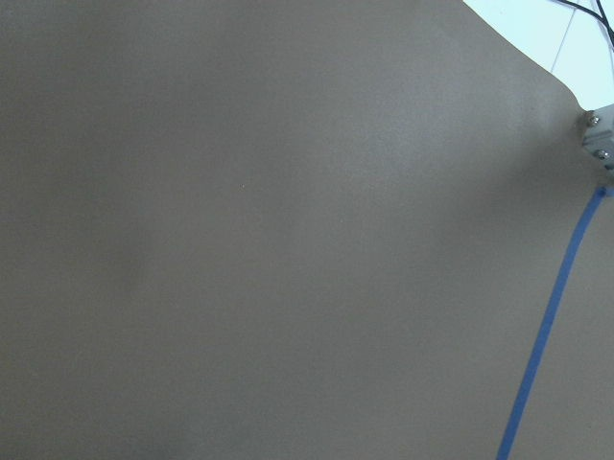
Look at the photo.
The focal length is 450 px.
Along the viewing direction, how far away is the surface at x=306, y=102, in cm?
26.2 centimetres
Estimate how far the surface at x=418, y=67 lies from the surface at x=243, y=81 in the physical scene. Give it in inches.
4.7 inches
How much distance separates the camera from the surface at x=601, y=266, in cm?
34.6 centimetres
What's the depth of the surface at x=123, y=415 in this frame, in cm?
21.7 centimetres
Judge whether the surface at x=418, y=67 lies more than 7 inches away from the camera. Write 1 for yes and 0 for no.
1
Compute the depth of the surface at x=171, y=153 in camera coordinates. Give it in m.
0.232 metres
